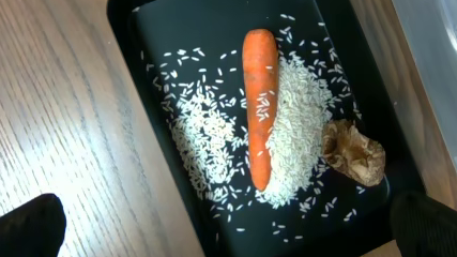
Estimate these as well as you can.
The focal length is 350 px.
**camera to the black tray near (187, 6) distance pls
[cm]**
30.9 centimetres

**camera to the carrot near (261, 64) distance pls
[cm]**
29.0 centimetres

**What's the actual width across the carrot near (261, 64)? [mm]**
24 millimetres

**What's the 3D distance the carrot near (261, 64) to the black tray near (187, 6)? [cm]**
8.5 centimetres

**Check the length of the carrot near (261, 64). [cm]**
13.8 centimetres

